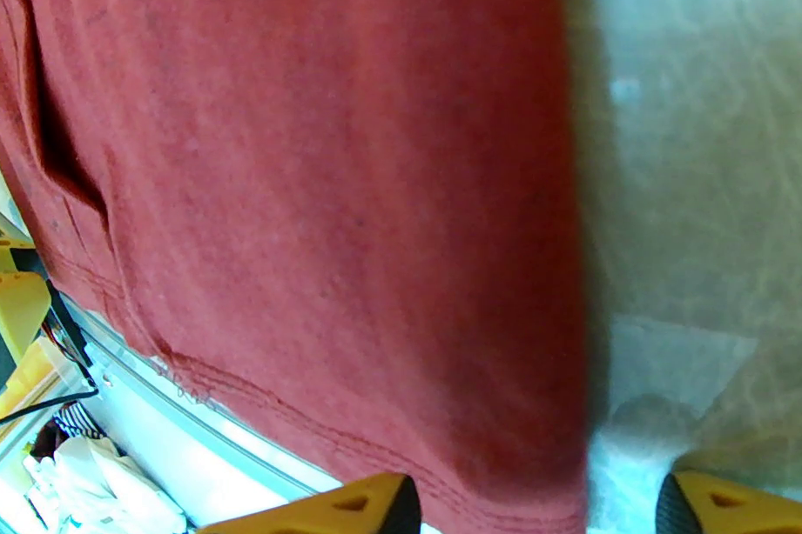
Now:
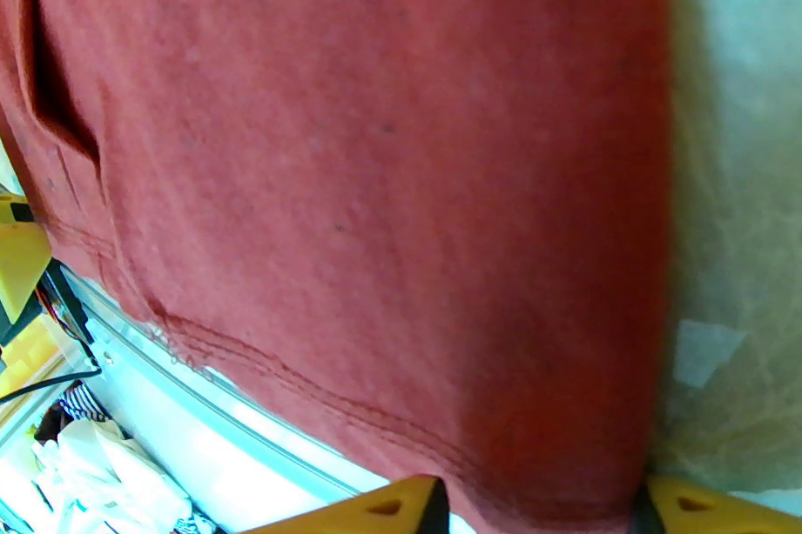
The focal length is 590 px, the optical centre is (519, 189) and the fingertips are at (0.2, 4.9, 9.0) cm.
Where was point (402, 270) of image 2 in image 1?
[376, 329]
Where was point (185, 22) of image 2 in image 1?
[184, 117]
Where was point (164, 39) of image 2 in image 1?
[166, 129]
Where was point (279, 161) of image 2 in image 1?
[272, 237]
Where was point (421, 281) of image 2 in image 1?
[392, 340]
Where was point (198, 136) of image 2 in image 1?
[200, 211]
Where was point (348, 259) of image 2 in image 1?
[332, 318]
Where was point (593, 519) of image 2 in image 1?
[549, 529]
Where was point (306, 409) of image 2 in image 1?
[299, 437]
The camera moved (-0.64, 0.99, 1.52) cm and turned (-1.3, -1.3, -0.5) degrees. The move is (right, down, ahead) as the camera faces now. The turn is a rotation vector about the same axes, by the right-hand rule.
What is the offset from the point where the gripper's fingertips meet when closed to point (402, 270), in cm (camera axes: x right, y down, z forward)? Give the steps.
Same point in image 1: (376, 329)
Lens distortion: too large to triangulate
Depth by eye ≈ 7.8 cm
Right of the camera = (x − centre x) × depth ÷ focal length = (402 − 519) × 7.8 ÷ 590 = -1.5 cm
Down from the camera = (y − centre y) × depth ÷ focal length = (270 − 189) × 7.8 ÷ 590 = 1.1 cm
From the fingertips = (right, down, depth) − fingertips = (-1.5, 1.1, 7.8) − (0.2, 4.9, 9.0) = (-1.7, -3.8, -1.2) cm
Between the fingers? no
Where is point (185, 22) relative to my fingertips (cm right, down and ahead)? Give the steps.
Same point in image 1: (184, 117)
Lens distortion: too large to triangulate
Depth by eye ≈ 7.3 cm
Right of the camera ≈ -4.9 cm
Down from the camera ≈ -2.5 cm
From the fingertips = (right, down, depth) − fingertips = (-4.9, -2.5, 7.3) − (0.2, 4.9, 9.0) = (-5.1, -7.4, -1.7) cm
Between the fingers? no
